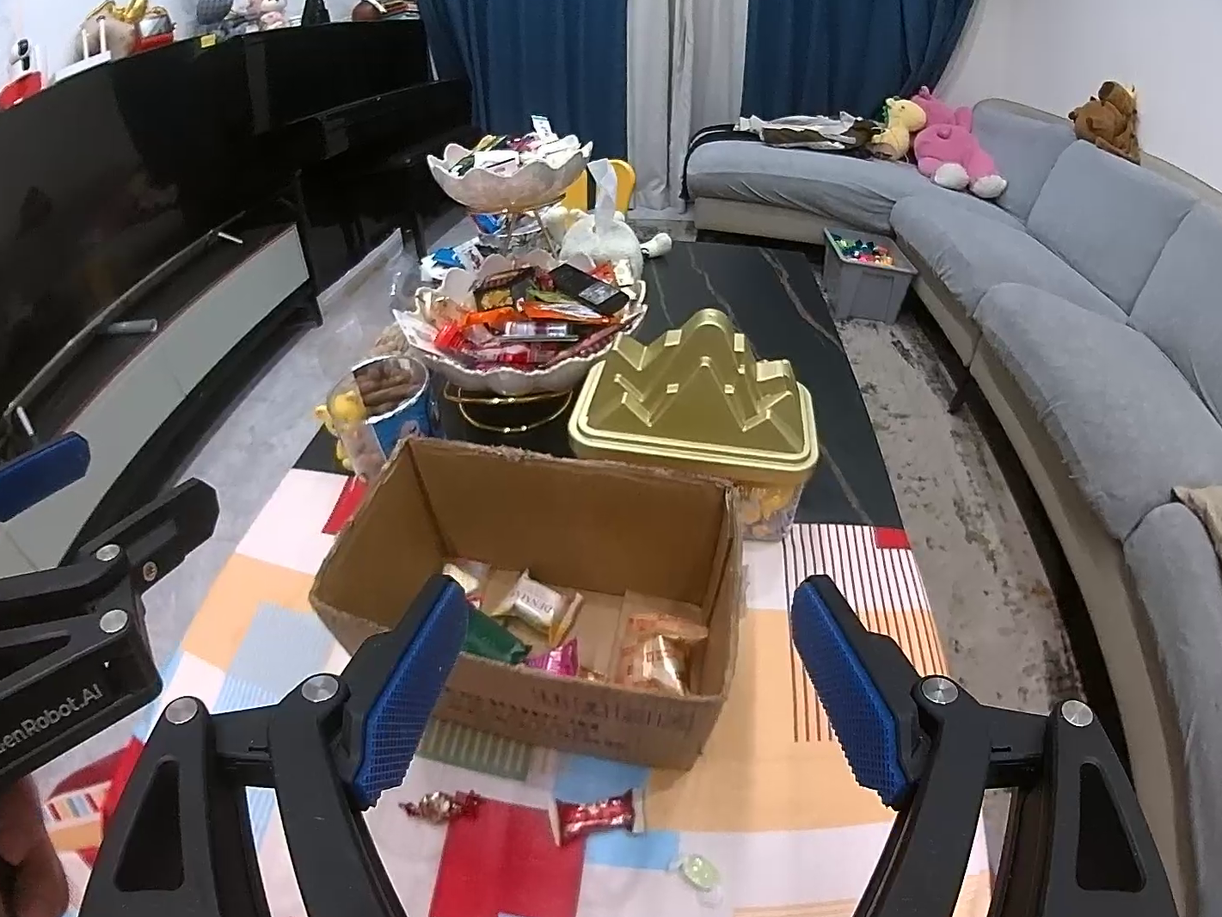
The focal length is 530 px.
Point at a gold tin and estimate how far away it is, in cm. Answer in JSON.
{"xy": [694, 403], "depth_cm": 41.0}
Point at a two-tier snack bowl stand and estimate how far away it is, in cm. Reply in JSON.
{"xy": [526, 323], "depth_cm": 53.3}
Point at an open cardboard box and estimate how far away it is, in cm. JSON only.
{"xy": [586, 711], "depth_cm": 24.7}
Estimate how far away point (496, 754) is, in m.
0.324
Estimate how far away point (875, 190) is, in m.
1.588
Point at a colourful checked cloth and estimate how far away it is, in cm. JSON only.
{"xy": [535, 865], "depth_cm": 26.2}
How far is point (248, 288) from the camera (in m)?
1.237
